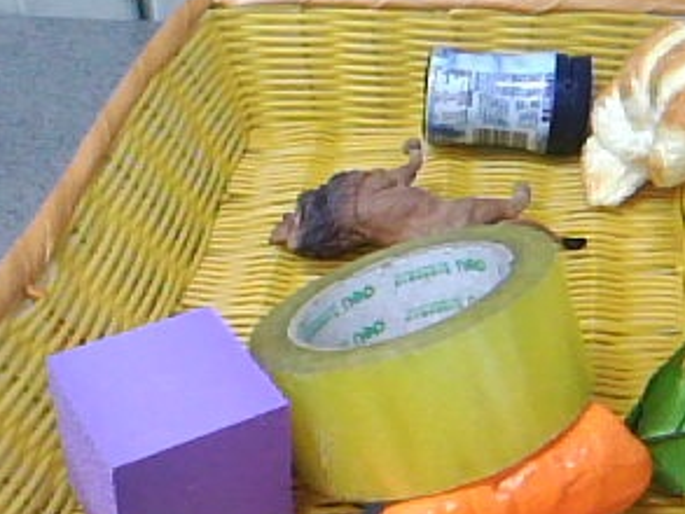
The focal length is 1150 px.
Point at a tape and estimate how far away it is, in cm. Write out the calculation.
Pixel: (431, 360)
Edge pixels: (293, 409), (573, 316)
Size in pixels = √((573 - 293)² + (409 - 316)²) = 295 px
Physical size ≈ 9.3 cm
Distance from the camera = focal length · physical size / size in pixels = 1150 · 9.3 / 295 = 36.3 cm
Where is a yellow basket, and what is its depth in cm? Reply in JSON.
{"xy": [270, 87], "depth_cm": 60.4}
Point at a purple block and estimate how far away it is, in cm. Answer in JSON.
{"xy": [176, 426], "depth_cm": 33.3}
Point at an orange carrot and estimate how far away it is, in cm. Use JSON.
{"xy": [592, 473], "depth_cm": 35.9}
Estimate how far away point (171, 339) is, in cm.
36.5
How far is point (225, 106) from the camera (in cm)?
58.8
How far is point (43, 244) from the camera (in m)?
0.444
